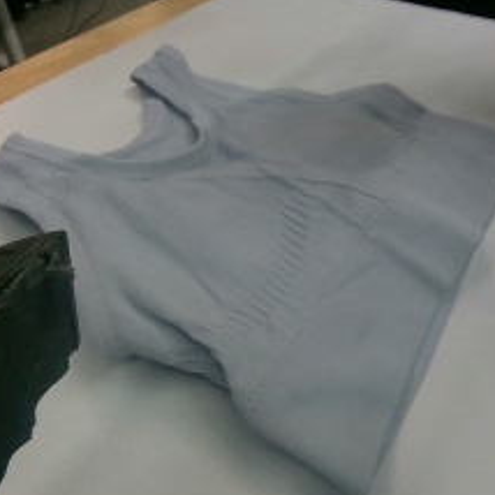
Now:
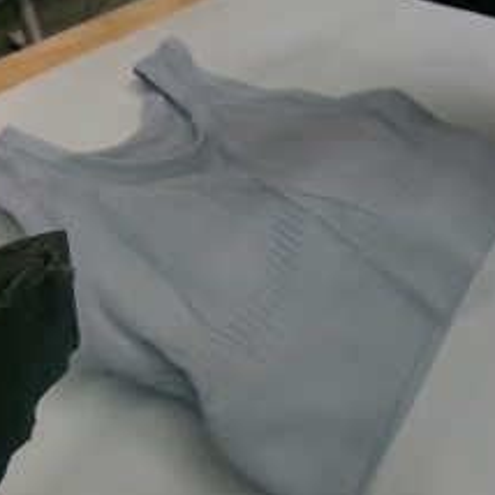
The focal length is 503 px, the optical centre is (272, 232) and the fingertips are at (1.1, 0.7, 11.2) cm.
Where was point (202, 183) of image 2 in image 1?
[210, 176]
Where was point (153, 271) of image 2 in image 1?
[170, 258]
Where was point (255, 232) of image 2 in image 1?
[264, 218]
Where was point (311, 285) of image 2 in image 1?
[321, 265]
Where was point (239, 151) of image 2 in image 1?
[241, 147]
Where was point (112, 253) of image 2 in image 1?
[127, 243]
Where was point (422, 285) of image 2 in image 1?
[426, 262]
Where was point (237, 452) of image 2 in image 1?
[264, 420]
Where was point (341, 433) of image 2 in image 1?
[361, 399]
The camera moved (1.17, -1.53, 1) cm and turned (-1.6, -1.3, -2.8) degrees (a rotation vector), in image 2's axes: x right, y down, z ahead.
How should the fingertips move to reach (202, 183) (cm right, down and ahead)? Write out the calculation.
Same point in image 1: (210, 176)
Lens distortion: small
Without the rotation = (210, 176) rotated by (1.6, 1.3, 2.8) degrees = (225, 159)
Parallax in y = 159 - 183 = -24 px
Pixels from centre = 159 - 232 = -73 px
Depth = (focal length * move down - pixels from centre * move ahead) / parallax = (503 * (-1.53) - (-73) * 1) / (-24) = (-769.59 - (-73)) / (-24) = -696.59 / (-24) = 29.0 cm
Right of the camera = (x - centre x) * depth / focal length = (202 - 272) * 29.0 / 503 = -4.0 cm
Down from the camera = (y - centre y) * depth / focal length = (183 - 232) * 29.0 / 503 = -2.8 cm
Offset = (right, down, depth) - fingertips = (-4.0, -2.8, 29.0) - (1.1, 0.7, 11.2) = (-5.1, -3.5, 17.8) cm
Would the fingertips close on that exact spot? no
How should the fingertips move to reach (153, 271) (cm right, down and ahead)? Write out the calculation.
Same point in image 1: (170, 258)
Lens distortion: small
Without the rotation = (170, 258) rotated by (1.6, 1.3, 2.8) degrees = (181, 239)
Parallax in y = 239 - 271 = -32 px
Pixels from centre = 239 - 232 = 7 px
Depth = (focal length * move down - pixels from centre * move ahead) / parallax = (503 * (-1.53) - 7 * 1) / (-32) = (-769.59 - 7) / (-32) = -776.59 / (-32) = 24.3 cm
Right of the camera = (x - centre x) * depth / focal length = (153 - 272) * 24.3 / 503 = -5.7 cm
Down from the camera = (y - centre y) * depth / focal length = (271 - 232) * 24.3 / 503 = 1.9 cm
Offset = (right, down, depth) - fingertips = (-5.7, 1.9, 24.3) - (1.1, 0.7, 11.2) = (-6.8, 1.2, 13.1) cm
Would the fingertips close on that exact spot? no
